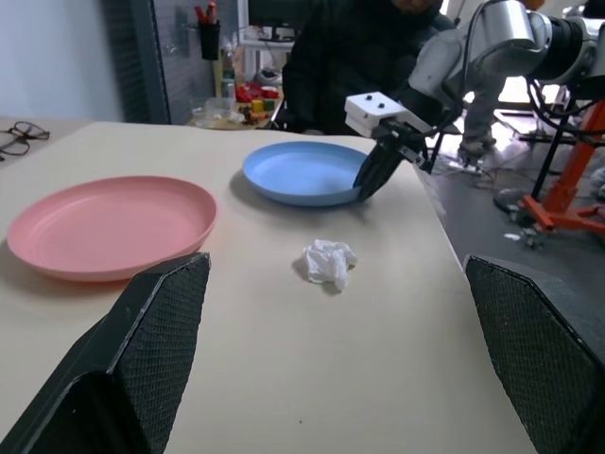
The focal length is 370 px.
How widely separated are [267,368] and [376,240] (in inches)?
7.88

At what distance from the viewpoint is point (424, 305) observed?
1.036ft

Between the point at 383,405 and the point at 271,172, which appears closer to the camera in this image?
the point at 383,405

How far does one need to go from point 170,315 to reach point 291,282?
260mm

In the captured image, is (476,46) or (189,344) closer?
(189,344)

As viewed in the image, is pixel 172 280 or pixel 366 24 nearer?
pixel 172 280

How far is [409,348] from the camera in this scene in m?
0.27

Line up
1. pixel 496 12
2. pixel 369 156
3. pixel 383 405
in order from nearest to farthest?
pixel 383 405 < pixel 496 12 < pixel 369 156

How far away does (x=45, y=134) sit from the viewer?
0.67m

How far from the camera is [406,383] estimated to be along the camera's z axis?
247 mm

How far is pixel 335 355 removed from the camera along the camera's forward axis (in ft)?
0.87

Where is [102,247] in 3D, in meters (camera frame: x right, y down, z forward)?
(-0.201, 0.017, 0.360)

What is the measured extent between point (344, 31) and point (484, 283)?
104.7 cm

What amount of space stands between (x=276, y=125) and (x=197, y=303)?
4.417 ft

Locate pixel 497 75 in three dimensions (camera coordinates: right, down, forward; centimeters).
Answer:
(19.5, -15.9, 37.6)

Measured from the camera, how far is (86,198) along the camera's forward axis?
430 mm

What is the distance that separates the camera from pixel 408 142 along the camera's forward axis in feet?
1.33

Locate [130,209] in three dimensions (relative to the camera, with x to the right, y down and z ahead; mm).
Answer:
(-204, -24, 425)

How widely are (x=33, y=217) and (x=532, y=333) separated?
0.45 meters

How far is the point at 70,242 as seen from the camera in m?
0.36

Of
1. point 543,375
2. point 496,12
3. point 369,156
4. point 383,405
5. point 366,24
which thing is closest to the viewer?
point 543,375

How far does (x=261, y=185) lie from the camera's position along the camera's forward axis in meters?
0.45

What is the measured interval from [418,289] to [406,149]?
0.535 ft
